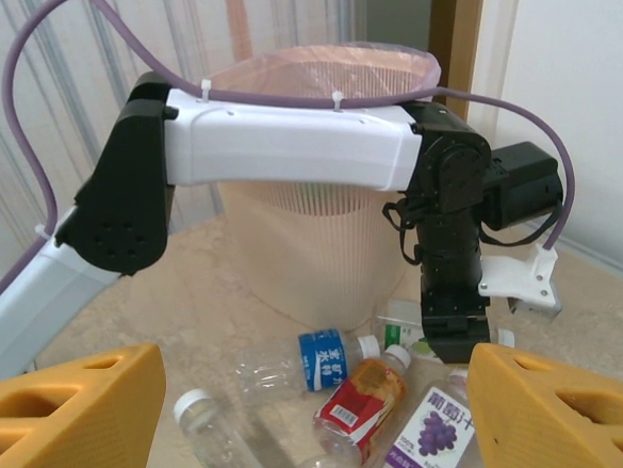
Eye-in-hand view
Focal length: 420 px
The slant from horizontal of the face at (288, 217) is 83°.
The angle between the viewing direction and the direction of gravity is 53°.
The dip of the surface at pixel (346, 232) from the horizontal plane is 85°.
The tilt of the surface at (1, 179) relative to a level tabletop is 90°.
